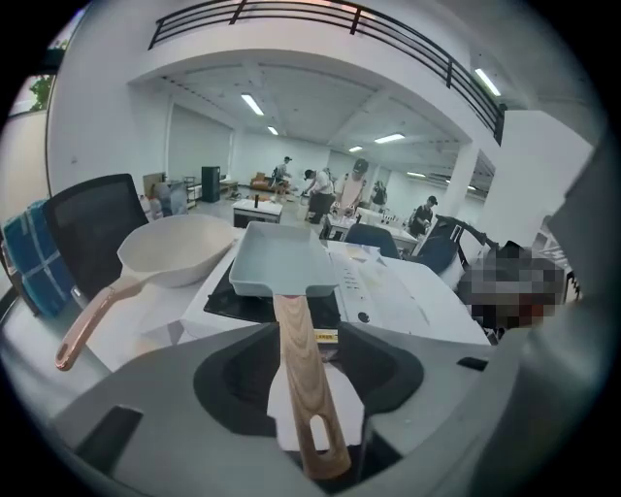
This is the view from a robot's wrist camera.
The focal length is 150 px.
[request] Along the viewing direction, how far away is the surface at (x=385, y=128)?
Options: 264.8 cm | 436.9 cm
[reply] 264.8 cm
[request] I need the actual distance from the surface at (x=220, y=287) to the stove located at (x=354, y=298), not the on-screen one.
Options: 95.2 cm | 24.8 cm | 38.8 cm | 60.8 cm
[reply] 24.8 cm
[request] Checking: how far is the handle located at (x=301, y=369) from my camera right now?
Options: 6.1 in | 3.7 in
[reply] 3.7 in
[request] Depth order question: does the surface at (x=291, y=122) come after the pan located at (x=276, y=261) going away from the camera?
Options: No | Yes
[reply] Yes
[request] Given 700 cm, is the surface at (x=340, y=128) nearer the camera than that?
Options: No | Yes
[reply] Yes
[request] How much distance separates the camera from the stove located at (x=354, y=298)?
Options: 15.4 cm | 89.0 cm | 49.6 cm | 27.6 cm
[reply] 27.6 cm
